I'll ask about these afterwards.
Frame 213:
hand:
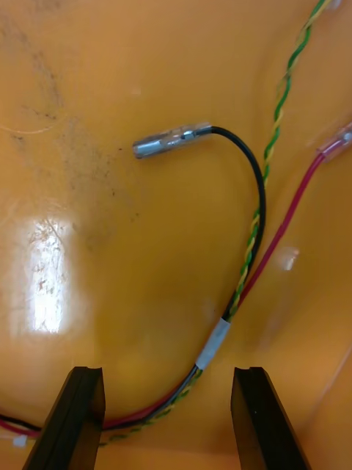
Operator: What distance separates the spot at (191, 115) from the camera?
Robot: about 3.2 inches
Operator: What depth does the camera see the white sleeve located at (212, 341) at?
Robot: about 4.3 inches
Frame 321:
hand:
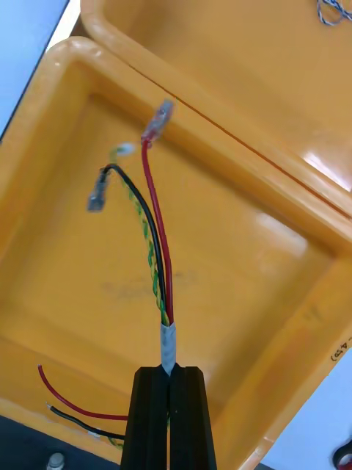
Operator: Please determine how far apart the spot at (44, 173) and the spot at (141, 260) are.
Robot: about 4.9 inches
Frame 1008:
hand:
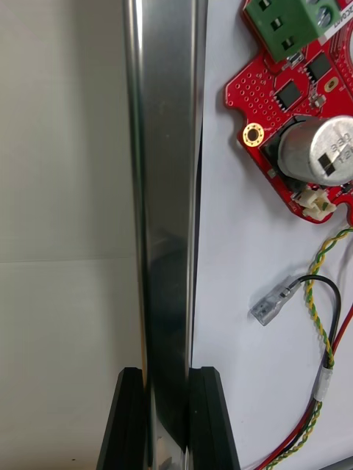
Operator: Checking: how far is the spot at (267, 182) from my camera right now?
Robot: about 4.9 inches
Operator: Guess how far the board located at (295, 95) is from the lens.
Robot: about 4.2 inches
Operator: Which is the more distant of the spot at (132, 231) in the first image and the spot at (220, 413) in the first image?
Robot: the spot at (220, 413) in the first image
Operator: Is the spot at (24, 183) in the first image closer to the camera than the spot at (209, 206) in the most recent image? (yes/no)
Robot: yes
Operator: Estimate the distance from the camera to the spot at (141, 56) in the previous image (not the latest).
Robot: about 7.9 inches
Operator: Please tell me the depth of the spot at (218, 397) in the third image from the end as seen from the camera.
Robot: about 4.9 inches
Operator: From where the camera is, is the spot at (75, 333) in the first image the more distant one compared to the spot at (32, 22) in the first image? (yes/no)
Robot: yes
